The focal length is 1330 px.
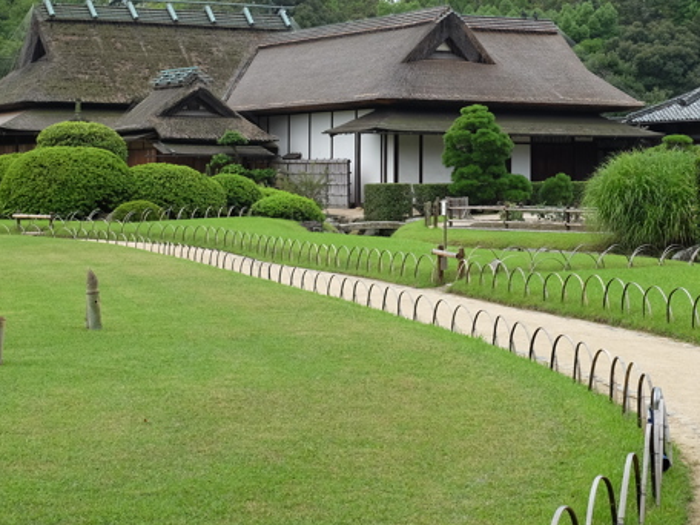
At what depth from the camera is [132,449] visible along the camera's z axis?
902 centimetres

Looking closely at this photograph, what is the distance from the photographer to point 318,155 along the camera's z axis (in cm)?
4447

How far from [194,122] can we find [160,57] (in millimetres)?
8283

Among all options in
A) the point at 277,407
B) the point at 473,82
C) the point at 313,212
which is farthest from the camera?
the point at 473,82

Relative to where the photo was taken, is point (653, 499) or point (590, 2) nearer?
point (653, 499)

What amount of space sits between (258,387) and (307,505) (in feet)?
12.3

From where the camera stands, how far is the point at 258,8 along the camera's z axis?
5604 centimetres

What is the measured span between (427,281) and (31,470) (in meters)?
13.4

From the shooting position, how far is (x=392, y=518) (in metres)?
7.40

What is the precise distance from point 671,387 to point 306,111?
110ft

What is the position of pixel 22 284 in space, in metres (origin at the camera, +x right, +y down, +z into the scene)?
(-4.80, 0.31, 20.05)

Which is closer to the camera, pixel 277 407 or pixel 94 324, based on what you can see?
pixel 277 407

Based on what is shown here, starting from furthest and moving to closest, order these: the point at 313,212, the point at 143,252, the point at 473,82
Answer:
the point at 473,82
the point at 313,212
the point at 143,252

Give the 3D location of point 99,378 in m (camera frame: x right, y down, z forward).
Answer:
(-2.16, 0.99, 11.80)

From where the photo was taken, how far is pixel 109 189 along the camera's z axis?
112ft

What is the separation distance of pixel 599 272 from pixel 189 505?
1393cm

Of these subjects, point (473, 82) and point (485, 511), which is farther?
point (473, 82)

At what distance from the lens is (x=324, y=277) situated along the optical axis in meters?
22.2

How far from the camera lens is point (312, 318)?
1604 cm

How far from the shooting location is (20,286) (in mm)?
19828

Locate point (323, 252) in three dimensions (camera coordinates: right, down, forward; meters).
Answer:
(-0.49, -0.19, 25.03)

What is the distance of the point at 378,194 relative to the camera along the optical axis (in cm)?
3693

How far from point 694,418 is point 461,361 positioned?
2.77m
